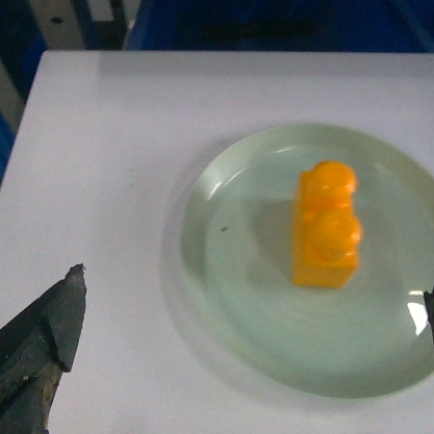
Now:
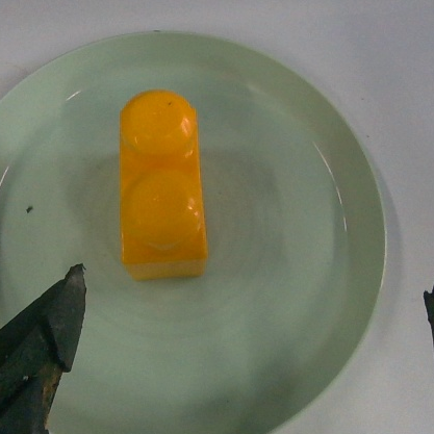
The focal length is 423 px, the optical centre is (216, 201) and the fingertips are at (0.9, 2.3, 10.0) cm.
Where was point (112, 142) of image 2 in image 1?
[280, 192]
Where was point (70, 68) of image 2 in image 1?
[257, 141]
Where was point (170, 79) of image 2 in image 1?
[322, 155]
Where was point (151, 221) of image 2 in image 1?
[331, 237]
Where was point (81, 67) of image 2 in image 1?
[264, 141]
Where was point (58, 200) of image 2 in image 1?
[243, 225]
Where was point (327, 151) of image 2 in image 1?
[433, 216]
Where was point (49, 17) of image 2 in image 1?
[239, 106]
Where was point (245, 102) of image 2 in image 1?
[371, 175]
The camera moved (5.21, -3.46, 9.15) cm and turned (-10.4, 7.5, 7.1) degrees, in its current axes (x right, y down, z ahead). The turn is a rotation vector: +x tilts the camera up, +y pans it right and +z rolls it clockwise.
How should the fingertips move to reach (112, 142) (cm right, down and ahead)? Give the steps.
Same point in image 1: (280, 192)
Lens distortion: small
Without the rotation = (280, 192) rotated by (10.4, -7.5, -7.1) degrees = (218, 110)
Shift in x = 218 - 112 = 106 px
Pixels from centre = 218 - 216 = 2 px
Depth = (focal length * move right - pixels from centre * move ahead) / shift = (423 * 5.21 - 2 * 9.15) / 106 = (2203.83 - 18.3) / 106 = 2185.53 / 106 = 20.6 cm
Right of the camera = (x - centre x) * depth / focal length = (112 - 216) * 20.6 / 423 = -5.1 cm
Down from the camera = (y - centre y) * depth / focal length = (142 - 201) * 20.6 / 423 = -2.9 cm
Offset = (right, down, depth) - fingertips = (-5.1, -2.9, 20.6) - (0.9, 2.3, 10.0) = (-6.0, -5.2, 10.6) cm
Would the fingertips close on that exact spot? no
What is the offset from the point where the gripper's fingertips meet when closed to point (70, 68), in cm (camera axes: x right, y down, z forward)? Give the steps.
Same point in image 1: (257, 141)
Lens distortion: small
Without the rotation = (257, 141) rotated by (10.4, -7.5, -7.1) degrees = (189, 59)
Shift in x = 189 - 70 = 119 px
Pixels from centre = 189 - 216 = -27 px
Depth = (focal length * move right - pixels from centre * move ahead) / shift = (423 * 5.21 - (-27) * 9.15) / 119 = (2203.83 - (-247.05)) / 119 = 2450.88 / 119 = 20.6 cm
Right of the camera = (x - centre x) * depth / focal length = (70 - 216) * 20.6 / 423 = -7.1 cm
Down from the camera = (y - centre y) * depth / focal length = (68 - 201) * 20.6 / 423 = -6.5 cm
Offset = (right, down, depth) - fingertips = (-7.1, -6.5, 20.6) - (0.9, 2.3, 10.0) = (-8.0, -8.8, 10.6) cm
Would the fingertips close on that exact spot? no
